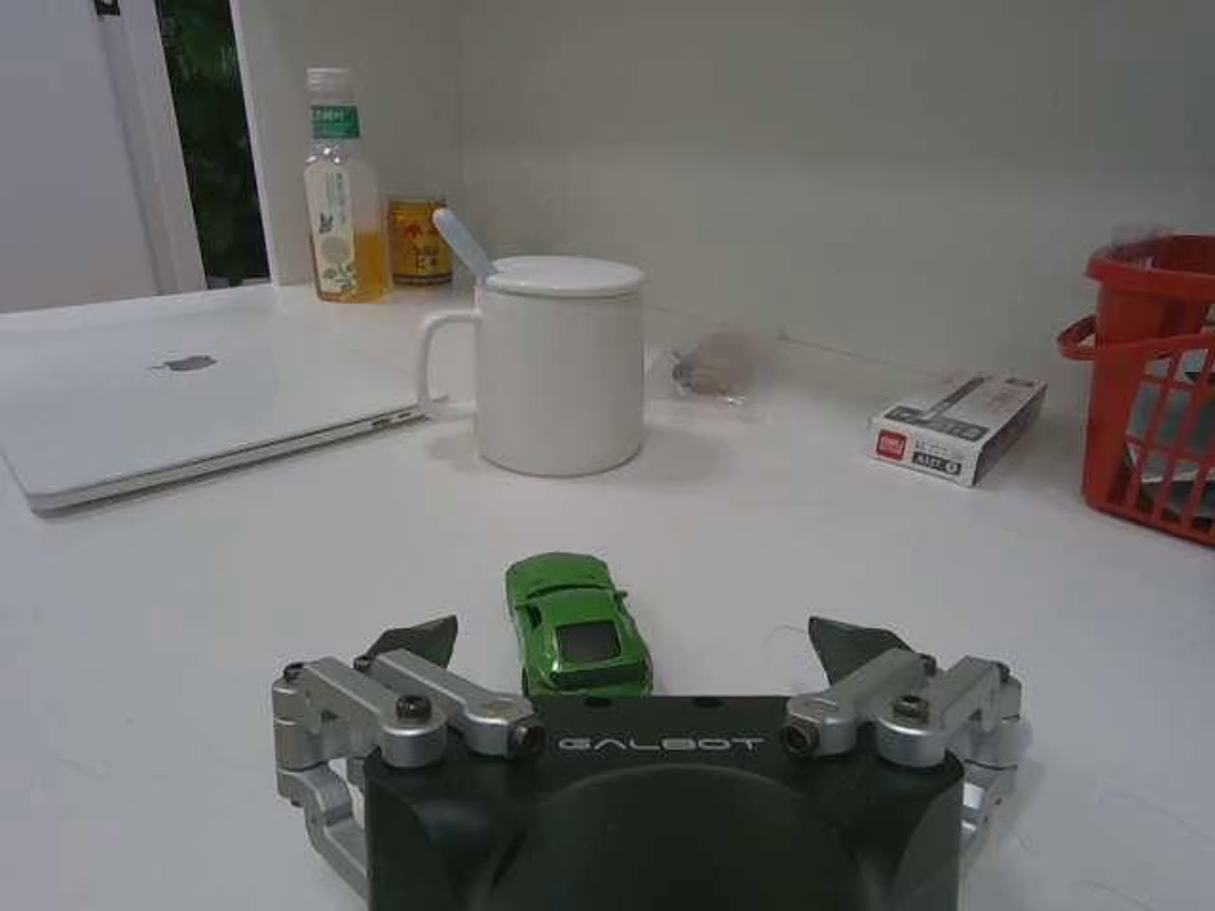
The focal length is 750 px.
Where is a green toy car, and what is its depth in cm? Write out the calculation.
Location: (574, 619)
Edges: (517, 638), (633, 617)
Span in pixels = √((633 - 517)² + (638 - 617)²) = 118 px
True span ≈ 3.6 cm
Depth = focal length · true span / span in pixels = 750 · 3.6 / 118 = 22.9 cm
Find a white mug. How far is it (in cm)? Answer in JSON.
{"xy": [553, 367], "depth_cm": 35.3}
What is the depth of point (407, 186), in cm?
85.3
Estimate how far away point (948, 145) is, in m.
0.503
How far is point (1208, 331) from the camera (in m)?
0.295
